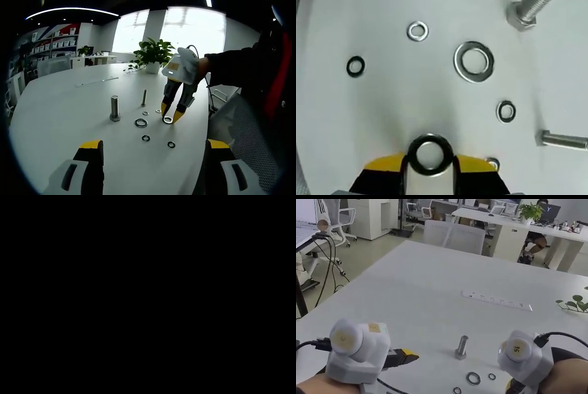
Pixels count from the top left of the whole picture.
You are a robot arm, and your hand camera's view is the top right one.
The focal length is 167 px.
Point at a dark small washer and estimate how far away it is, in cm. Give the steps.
Pixel: (348, 66)
Edges: (350, 76), (360, 56)
Apparent size = √((360 − 350)² + (76 − 56)²) = 22 px
Physical size ≈ 1.9 cm
Distance = focal length × physical size / apparent size = 167 × 1.9 / 22 = 14.4 cm
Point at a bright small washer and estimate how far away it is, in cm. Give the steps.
Pixel: (417, 31)
Edges: (406, 31), (428, 31)
Apparent size = 428 − 406 = 22 px
Physical size ≈ 1.9 cm
Distance = focal length × physical size / apparent size = 167 × 1.9 / 22 = 14.4 cm
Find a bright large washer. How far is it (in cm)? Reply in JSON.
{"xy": [459, 62], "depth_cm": 13.3}
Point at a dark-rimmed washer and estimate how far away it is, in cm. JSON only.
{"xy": [429, 138], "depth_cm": 12.4}
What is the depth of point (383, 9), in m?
0.145
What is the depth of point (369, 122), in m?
0.127
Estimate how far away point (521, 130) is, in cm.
12.2
